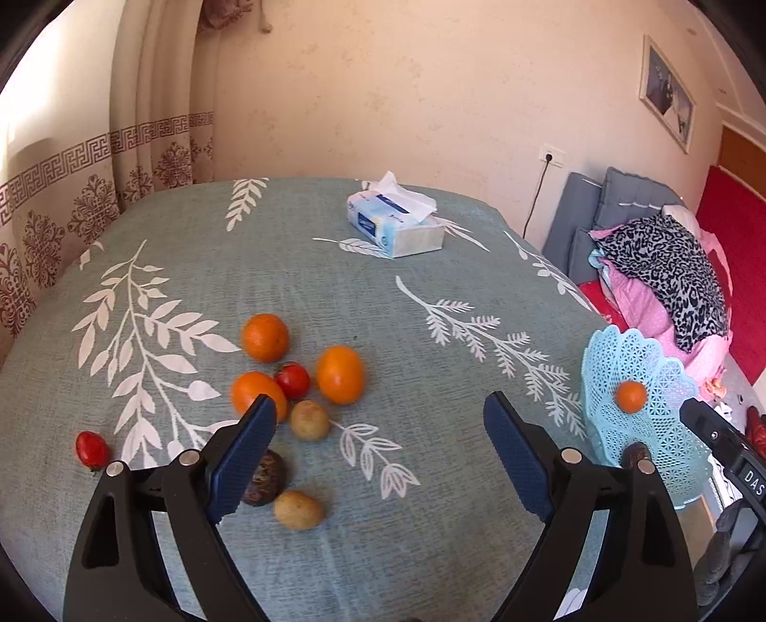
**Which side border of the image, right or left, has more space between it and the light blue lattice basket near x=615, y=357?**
Left

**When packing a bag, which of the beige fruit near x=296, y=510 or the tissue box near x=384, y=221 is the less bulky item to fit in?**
The beige fruit

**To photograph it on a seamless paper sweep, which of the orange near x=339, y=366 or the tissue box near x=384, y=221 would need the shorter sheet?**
The orange

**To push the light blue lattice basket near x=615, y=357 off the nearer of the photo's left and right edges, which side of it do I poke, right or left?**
Left

